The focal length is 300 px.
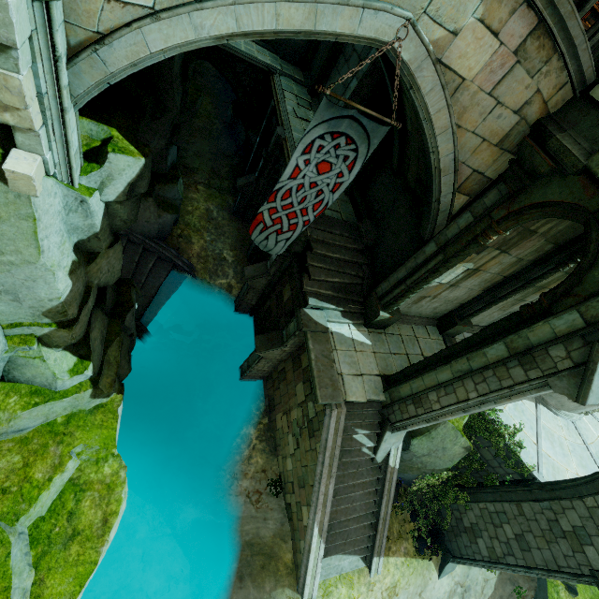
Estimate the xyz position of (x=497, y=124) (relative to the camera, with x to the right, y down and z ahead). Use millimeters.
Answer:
(4283, -3797, 6480)

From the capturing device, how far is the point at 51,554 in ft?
21.6

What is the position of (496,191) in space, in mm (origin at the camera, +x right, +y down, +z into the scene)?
(4797, -2632, 7293)

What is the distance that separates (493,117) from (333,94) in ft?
12.2

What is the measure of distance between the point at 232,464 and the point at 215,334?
561cm

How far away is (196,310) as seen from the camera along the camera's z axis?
14.2 metres

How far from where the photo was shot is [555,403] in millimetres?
13617

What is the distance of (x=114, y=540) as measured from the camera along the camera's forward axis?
9234 mm

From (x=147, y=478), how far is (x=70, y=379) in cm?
525

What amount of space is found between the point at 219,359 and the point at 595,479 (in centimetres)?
1304

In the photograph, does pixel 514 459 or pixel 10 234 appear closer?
pixel 10 234

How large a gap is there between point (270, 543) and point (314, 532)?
76.7 inches

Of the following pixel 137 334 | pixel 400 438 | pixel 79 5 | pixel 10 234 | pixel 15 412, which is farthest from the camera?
pixel 137 334

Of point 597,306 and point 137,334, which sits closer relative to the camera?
point 597,306

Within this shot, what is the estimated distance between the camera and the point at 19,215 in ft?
16.4

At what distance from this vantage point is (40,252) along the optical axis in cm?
543

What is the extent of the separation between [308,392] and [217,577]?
263 inches

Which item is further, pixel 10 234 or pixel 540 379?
pixel 540 379

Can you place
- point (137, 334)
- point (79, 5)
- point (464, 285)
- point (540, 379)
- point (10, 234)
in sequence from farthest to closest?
point (137, 334), point (464, 285), point (540, 379), point (10, 234), point (79, 5)

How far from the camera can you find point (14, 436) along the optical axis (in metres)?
7.00

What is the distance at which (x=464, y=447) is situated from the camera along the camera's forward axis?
1076 centimetres

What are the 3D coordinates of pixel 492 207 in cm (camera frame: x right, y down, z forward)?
(471, -225, 730)

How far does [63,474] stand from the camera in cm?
711
